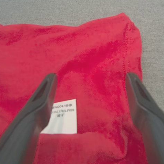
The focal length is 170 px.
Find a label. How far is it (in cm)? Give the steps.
Position in the image: (62, 121)
Opposite edges: (58, 102), (59, 133)
Size in the image = sqrt((59 - 58)^2 + (133 - 102)^2) = 31 px
Real size ≈ 2.5 cm
Depth = focal length * real size / size in the image = 170 * 2.5 / 31 = 13.7 cm
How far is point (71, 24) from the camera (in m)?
0.229
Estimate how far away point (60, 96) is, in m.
0.147
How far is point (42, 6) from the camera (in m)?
0.265
